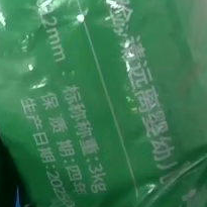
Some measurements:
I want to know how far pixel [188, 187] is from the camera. 6.5 centimeters.
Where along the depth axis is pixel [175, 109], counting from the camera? 6.3 centimeters.
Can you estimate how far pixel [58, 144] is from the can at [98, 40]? 1.7 centimeters.
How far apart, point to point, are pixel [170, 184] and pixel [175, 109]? 1.2 centimeters.
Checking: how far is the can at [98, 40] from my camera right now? 5.8 centimeters.
